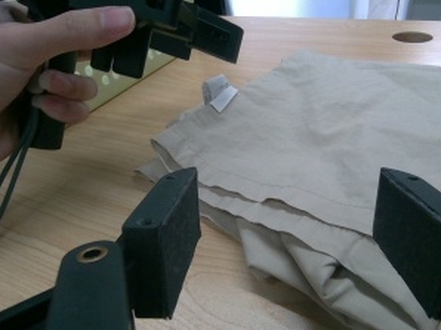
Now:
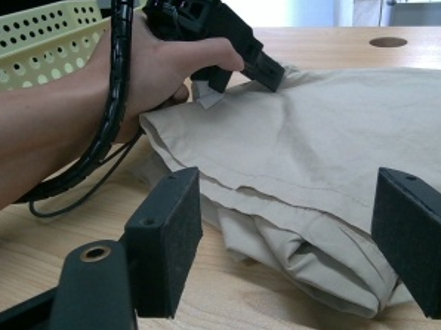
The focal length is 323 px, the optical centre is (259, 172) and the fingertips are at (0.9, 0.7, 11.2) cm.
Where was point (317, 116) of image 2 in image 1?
[346, 117]
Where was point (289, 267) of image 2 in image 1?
[324, 295]
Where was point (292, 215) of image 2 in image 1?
[327, 235]
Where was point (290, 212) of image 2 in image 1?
[325, 231]
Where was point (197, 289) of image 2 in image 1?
[216, 295]
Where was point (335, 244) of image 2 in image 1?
[378, 274]
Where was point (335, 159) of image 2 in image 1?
[371, 170]
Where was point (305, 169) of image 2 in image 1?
[339, 182]
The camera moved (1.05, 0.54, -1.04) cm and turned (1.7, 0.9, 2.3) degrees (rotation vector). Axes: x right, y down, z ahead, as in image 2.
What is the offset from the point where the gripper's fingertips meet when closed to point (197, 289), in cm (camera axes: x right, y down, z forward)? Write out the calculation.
Match in image 1: (216, 295)
Lens distortion: small
Without the rotation = (216, 295) rotated by (-1.7, -0.9, -2.3) degrees = (216, 308)
Disparity in x = 216 - 197 = 19 px
Pixels from centre = 216 - 259 = -43 px
Depth = (focal length * move right - pixels from centre * move ahead) / disparity = (323 * 1.05 - (-43) * (-1.04)) / 19 = (339.15 - 44.72) / 19 = 294.43 / 19 = 15.5 cm
Right of the camera = (x - centre x) * depth / focal length = (197 - 259) * 15.5 / 323 = -3.0 cm
Down from the camera = (y - centre y) * depth / focal length = (289 - 172) * 15.5 / 323 = 5.6 cm
Offset = (right, down, depth) - fingertips = (-3.0, 5.6, 15.5) - (0.9, 0.7, 11.2) = (-3.9, 4.9, 4.3) cm
Between the fingers? no
